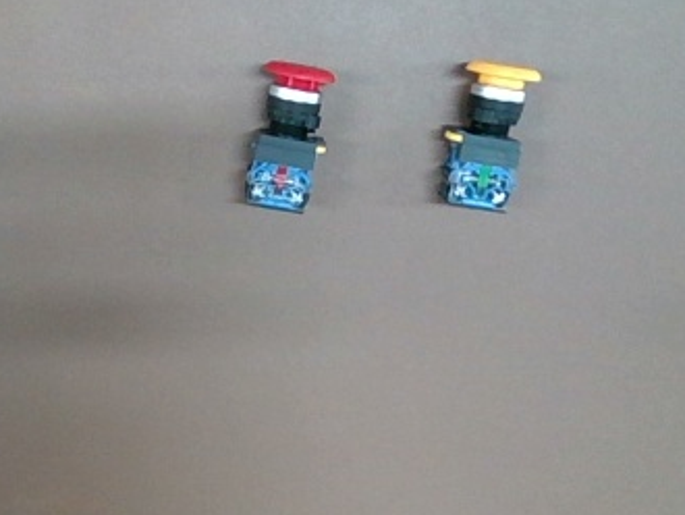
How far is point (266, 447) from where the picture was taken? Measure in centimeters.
50.4 cm.
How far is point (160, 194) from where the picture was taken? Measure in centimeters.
46.1 cm.
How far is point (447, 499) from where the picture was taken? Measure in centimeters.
52.6 cm.
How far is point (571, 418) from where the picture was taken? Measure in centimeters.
52.1 cm.
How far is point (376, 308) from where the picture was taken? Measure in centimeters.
49.1 cm.
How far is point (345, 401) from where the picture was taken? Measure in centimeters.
50.2 cm.
